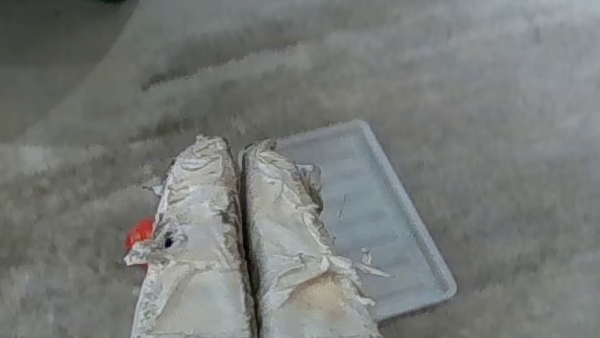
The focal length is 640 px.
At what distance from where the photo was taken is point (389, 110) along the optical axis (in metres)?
0.918

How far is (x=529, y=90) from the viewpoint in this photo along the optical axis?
0.954 metres

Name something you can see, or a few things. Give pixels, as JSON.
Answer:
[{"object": "red die", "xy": [137, 231]}]

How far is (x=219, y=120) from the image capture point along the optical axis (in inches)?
35.12

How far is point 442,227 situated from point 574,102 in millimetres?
285

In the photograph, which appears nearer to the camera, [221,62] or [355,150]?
[355,150]

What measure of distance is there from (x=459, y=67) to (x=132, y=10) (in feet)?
1.663

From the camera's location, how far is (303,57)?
96.8 centimetres

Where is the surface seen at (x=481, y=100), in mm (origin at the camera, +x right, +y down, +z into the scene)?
(242, -93, 939)

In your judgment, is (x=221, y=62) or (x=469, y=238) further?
(x=221, y=62)

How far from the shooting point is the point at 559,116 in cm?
93.1

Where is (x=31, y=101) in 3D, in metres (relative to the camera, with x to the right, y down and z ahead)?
(-0.398, -0.102, 0.893)

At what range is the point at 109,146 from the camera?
0.854 metres

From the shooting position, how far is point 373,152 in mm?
867

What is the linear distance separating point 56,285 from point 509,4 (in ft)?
2.597

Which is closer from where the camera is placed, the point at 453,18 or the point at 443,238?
the point at 443,238

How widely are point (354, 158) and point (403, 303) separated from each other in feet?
0.680

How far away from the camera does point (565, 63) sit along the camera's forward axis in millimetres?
988
